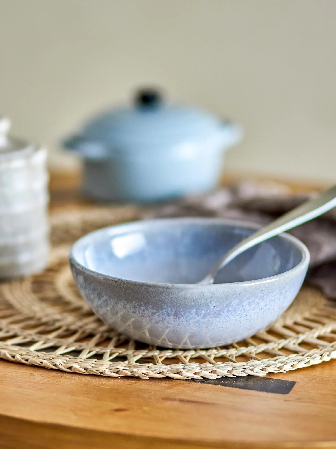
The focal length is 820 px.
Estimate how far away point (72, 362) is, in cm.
43.2
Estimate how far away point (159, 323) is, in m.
0.42
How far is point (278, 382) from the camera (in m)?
0.42
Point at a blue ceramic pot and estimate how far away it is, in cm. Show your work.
Position in the image: (151, 150)
Opposite edges: (67, 148), (240, 137)
Apparent size = sqrt((240 - 67)**2 + (148 - 137)**2) = 173 px
Actual size ~ 16.0 cm
Depth = focal length * actual size / apparent size = 820 * 16.0 / 173 = 75.8 cm
